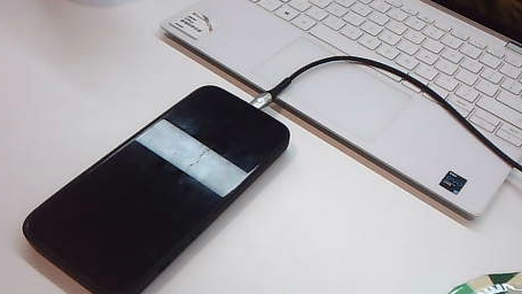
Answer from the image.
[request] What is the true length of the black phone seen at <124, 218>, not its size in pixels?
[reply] Somewhere around 163 mm.
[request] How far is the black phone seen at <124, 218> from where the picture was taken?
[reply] It's about 305 mm away.
